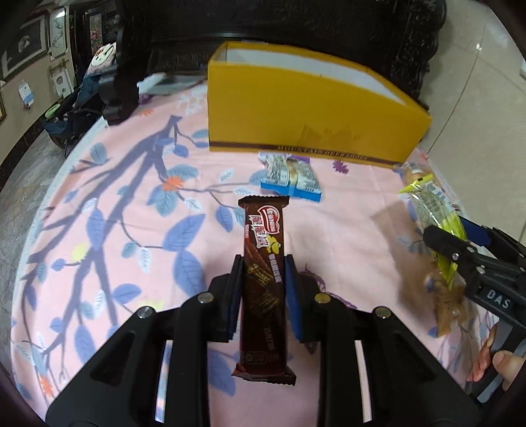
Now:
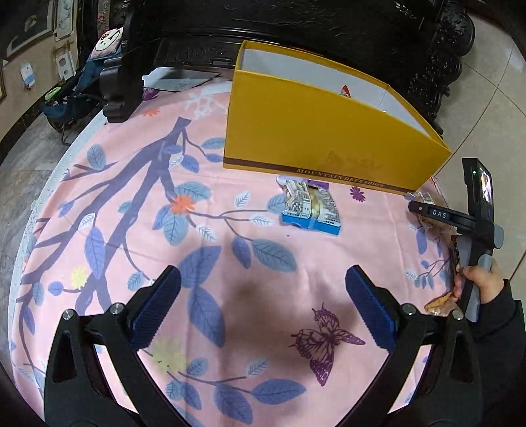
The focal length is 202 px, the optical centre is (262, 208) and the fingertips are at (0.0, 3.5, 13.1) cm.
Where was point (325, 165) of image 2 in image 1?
[303, 140]
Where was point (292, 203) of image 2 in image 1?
[270, 172]
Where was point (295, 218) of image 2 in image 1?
[275, 187]
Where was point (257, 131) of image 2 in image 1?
[234, 114]
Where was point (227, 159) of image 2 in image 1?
[212, 143]
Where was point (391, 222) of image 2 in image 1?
[378, 192]
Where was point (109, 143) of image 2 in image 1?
[110, 141]
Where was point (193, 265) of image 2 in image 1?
[180, 232]
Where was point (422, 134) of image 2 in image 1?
[400, 104]
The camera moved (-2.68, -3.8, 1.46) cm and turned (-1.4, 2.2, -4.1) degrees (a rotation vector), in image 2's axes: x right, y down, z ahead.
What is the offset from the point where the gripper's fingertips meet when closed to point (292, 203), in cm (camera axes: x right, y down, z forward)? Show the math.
Same point in image 1: (270, 172)
Lens distortion: small
Without the rotation = (270, 172) rotated by (1.4, -2.2, 4.1) degrees = (265, 167)
Parallax in y = 167 − 203 = -36 px
Pixels from centre = 167 − 208 = -41 px
Depth = (focal length × move down − pixels from centre × move ahead) / parallax = (202 × (-3.8) − (-41) × 1.46) / (-36) = (-767.6 − (-59.86)) / (-36) = -707.74 / (-36) = 19.7 cm
Right of the camera = (x − centre x) × depth / focal length = (292 − 262) × 19.7 / 202 = 2.9 cm
Down from the camera = (y − centre y) × depth / focal length = (203 − 208) × 19.7 / 202 = -0.5 cm
From the fingertips = (right, down, depth) − fingertips = (2.9, -0.5, 19.7) − (0.0, 3.5, 13.1) = (2.9, -4.0, 6.6) cm
Between the fingers? no
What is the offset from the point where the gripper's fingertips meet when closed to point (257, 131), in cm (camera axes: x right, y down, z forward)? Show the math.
Same point in image 1: (234, 114)
Lens distortion: too large to triangulate
Depth by eye ≈ 19.3 cm
Right of the camera ≈ -0.5 cm
Down from the camera ≈ -7.8 cm
From the fingertips = (right, down, depth) − fingertips = (-0.5, -7.8, 19.3) − (0.0, 3.5, 13.1) = (-0.5, -11.3, 6.2) cm
Between the fingers? no
